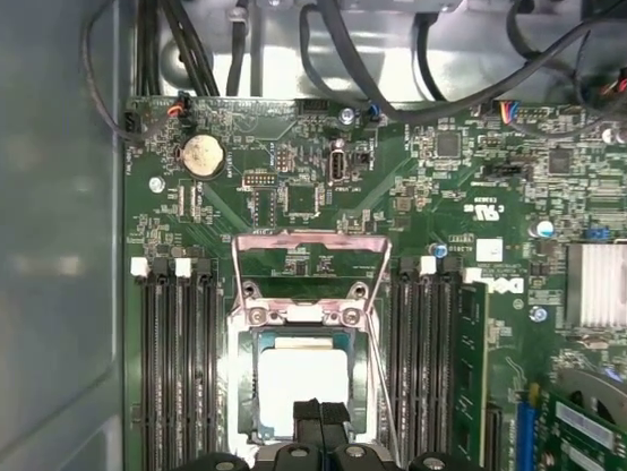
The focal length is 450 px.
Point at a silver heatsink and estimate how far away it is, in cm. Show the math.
Pixel: (613, 276)
Endpoints: (612, 243), (612, 326)
Apparent size = 326 - 243 = 83 px
Real size ~ 4.2 cm
Depth = focal length * real size / apparent size = 450 * 4.2 / 83 = 22.8 cm
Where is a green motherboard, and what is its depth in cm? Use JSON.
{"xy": [480, 200], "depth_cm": 23.1}
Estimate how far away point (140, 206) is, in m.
0.227
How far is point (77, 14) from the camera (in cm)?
17.7
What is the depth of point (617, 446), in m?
0.168
